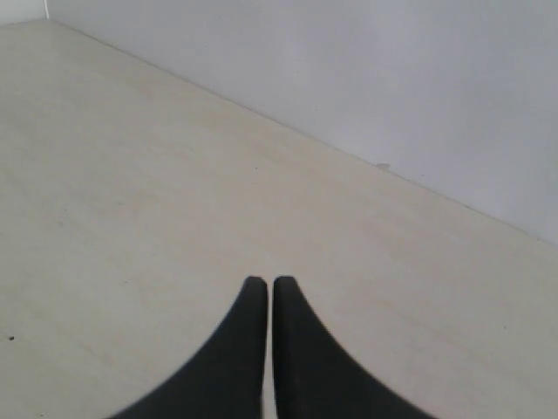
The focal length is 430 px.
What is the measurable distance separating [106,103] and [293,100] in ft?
0.991

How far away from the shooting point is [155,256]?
44.3 cm

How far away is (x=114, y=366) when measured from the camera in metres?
0.342

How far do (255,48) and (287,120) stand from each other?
126 millimetres

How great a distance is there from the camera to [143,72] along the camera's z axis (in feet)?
2.704

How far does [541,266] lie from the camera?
54.1 cm

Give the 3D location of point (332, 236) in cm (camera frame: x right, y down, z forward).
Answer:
(6.7, 5.5, 52.3)

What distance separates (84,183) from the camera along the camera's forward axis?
52.1 cm

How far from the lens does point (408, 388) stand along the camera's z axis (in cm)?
37.3

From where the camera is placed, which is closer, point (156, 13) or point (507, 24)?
point (507, 24)

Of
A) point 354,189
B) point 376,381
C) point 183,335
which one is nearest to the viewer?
point 376,381

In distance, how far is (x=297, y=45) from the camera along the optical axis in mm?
653

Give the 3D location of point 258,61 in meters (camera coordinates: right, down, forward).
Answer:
(-0.032, -0.213, 0.708)

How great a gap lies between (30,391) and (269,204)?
0.316 metres

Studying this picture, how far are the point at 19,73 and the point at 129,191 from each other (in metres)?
0.393

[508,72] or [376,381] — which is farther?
[508,72]

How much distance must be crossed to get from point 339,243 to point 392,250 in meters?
0.066

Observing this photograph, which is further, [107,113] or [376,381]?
[107,113]

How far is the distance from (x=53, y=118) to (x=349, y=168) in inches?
17.54

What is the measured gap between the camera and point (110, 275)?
0.414 metres

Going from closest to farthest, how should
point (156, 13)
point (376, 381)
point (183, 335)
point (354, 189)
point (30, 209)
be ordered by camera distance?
1. point (376, 381)
2. point (183, 335)
3. point (30, 209)
4. point (354, 189)
5. point (156, 13)

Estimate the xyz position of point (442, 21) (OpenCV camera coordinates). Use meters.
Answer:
(0.199, -0.205, 0.525)

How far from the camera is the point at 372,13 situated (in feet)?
1.861
